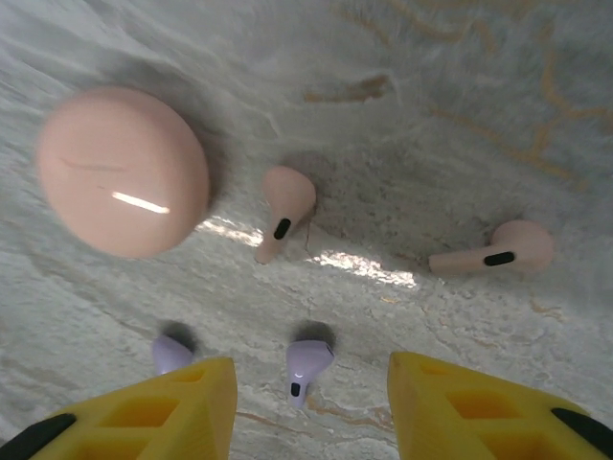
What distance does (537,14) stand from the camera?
89 mm

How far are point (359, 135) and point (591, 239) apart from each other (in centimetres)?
7.3

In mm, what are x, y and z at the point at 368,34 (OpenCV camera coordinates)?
(16, -50, 96)

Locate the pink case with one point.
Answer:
[123,172]

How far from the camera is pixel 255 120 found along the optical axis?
10.8 cm

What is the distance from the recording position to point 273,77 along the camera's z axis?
103 millimetres

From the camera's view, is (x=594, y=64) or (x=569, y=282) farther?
(x=569, y=282)

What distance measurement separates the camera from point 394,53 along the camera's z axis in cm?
9.6

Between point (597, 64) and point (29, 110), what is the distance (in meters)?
0.161

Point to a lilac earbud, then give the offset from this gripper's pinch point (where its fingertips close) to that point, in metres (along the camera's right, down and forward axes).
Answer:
(306,360), offset (-0.001, 0.008, 0.031)

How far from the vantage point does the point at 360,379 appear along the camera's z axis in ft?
0.451

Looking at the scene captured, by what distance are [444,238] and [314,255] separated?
0.133 feet

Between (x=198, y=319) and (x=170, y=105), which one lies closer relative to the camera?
(x=170, y=105)

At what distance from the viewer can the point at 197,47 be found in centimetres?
10.3

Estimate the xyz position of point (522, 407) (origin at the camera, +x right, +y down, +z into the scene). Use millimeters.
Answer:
(37, 31, 64)

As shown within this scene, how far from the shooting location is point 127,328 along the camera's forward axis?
5.72 inches

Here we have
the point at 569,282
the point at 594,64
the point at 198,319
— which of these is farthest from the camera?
the point at 198,319

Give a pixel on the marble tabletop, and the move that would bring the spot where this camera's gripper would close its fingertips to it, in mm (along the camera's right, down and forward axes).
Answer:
(460,96), offset (39, -71, 5)

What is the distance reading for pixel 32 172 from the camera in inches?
4.96

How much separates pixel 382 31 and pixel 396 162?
0.034 meters
